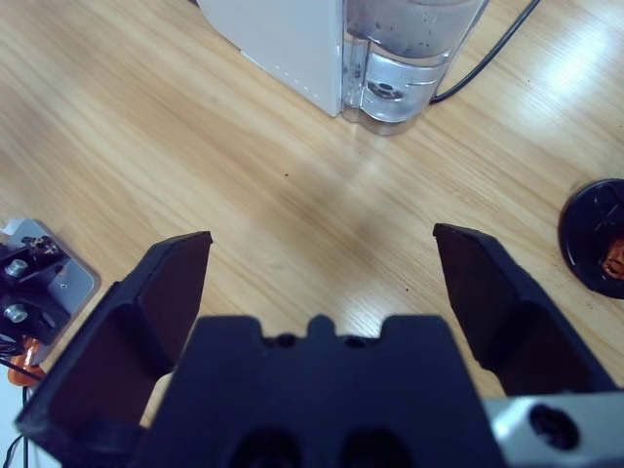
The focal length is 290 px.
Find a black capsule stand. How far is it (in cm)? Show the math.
Position in the image: (596, 240)
Endpoints: (590, 183), (590, 289)
Apparent size = 289 - 183 = 106 px
Physical size ≈ 9.6 cm
Depth = focal length × physical size / apparent size = 290 × 9.6 / 106 = 26.3 cm
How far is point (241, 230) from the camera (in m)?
0.285
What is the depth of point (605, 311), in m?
0.256
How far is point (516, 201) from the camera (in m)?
0.272
